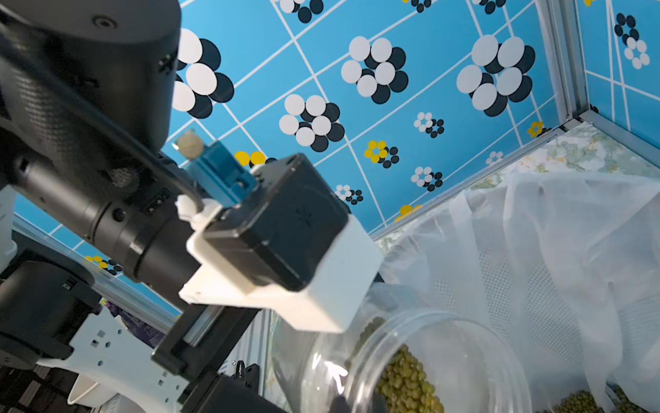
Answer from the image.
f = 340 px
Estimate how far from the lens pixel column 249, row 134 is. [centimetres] roughly 61.9 centimetres
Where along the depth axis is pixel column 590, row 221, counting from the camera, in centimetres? roughly 20.4 centimetres
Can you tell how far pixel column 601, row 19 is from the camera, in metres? roughly 0.461 metres
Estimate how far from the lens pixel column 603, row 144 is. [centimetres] roughly 50.5 centimetres
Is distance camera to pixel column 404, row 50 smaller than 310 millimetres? no
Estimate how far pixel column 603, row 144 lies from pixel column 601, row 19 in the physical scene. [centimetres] roughly 16.5 centimetres
